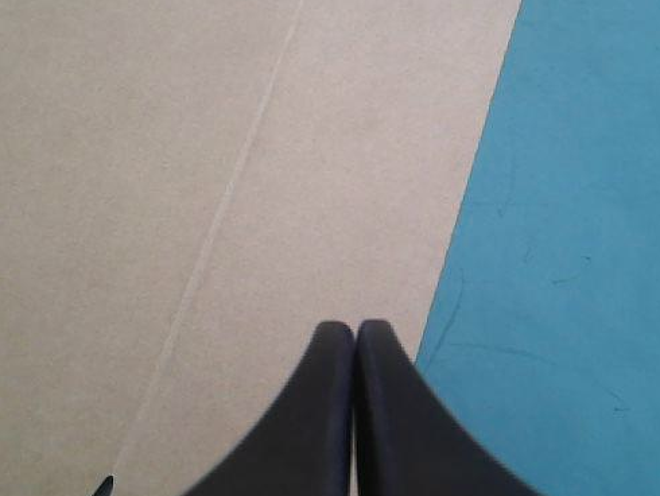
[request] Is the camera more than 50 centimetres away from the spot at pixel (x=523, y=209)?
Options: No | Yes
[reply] No
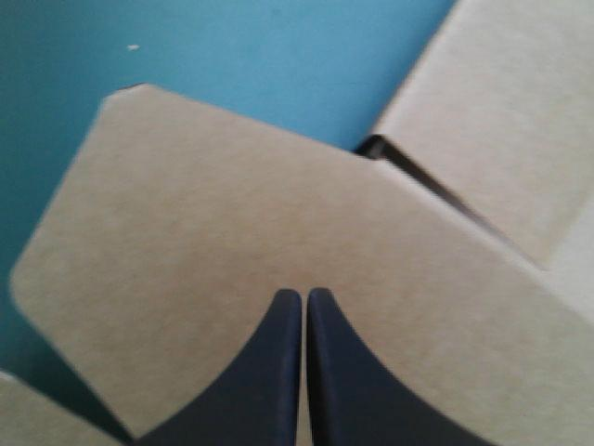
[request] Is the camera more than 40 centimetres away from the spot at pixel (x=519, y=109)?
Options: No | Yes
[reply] No
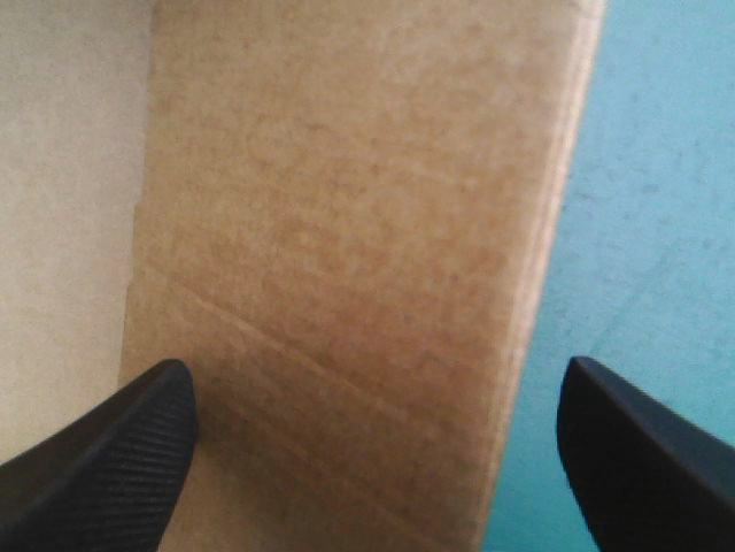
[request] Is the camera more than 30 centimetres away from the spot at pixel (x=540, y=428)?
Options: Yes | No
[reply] No
